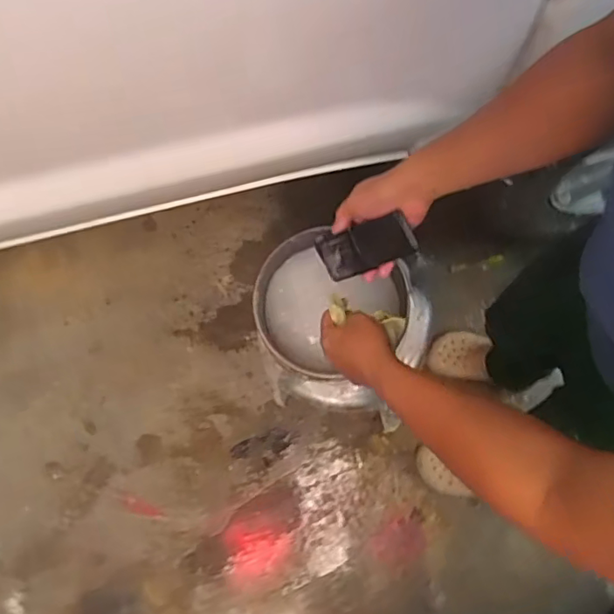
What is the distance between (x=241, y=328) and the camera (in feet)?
5.032

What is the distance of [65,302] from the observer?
1.632 meters

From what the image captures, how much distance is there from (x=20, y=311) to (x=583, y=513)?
162.9 cm

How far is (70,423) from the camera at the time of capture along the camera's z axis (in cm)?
156.1

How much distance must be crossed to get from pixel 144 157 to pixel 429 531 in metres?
1.124

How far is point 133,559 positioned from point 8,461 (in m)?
0.448

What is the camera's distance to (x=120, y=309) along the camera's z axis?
1.604 meters

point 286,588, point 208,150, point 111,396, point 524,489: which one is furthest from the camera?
point 111,396

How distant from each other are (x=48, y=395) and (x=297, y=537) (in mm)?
797

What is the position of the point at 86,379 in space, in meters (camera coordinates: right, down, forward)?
(-0.613, 0.202, 1.577)

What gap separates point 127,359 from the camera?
1558mm

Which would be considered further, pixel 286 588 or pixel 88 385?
pixel 88 385

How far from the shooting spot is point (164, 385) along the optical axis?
151.2 centimetres

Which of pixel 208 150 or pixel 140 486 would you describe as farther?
pixel 140 486

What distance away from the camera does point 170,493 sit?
1475 mm

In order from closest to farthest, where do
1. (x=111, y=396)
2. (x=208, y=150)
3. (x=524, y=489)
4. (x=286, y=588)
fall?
1. (x=524, y=489)
2. (x=208, y=150)
3. (x=286, y=588)
4. (x=111, y=396)

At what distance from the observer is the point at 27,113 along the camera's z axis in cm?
64.3

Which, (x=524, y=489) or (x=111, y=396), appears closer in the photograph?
(x=524, y=489)

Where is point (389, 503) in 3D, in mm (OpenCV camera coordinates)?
(209, 500, 1431)

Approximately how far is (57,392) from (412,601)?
1095 millimetres

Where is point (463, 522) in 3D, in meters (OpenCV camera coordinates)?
(0.385, 0.531, 1.383)

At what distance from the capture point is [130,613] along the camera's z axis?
4.658ft

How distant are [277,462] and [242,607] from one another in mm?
356
